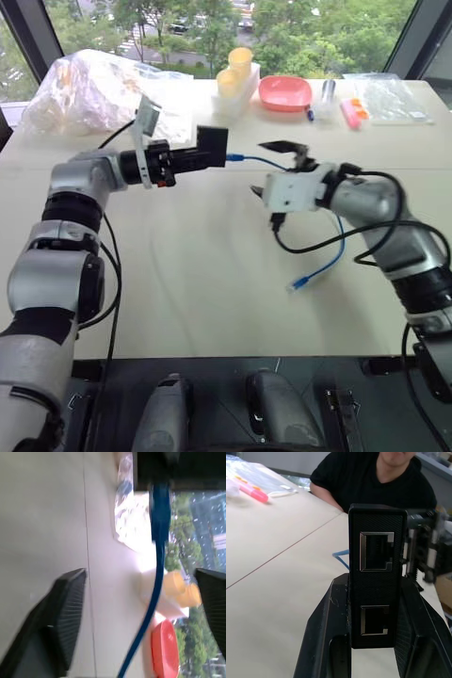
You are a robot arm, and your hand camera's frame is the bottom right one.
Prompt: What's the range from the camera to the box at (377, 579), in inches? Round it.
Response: 3 inches

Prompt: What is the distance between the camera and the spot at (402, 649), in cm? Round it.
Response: 7 centimetres

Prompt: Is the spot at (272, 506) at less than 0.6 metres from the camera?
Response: Yes

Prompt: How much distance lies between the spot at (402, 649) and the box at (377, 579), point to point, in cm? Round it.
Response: 3 centimetres

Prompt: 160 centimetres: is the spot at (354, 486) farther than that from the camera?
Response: No

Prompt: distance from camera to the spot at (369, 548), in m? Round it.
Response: 0.07 metres

